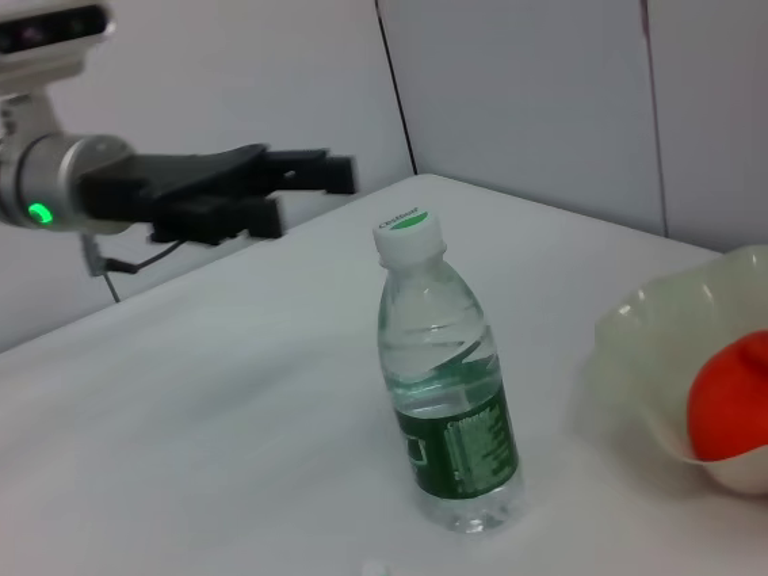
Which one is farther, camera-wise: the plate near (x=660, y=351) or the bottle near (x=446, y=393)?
That would be the plate.
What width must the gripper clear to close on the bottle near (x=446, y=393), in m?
Probably around 0.058 metres.
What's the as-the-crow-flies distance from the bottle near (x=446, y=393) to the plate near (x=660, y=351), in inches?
About 7.0 inches, straight-line.
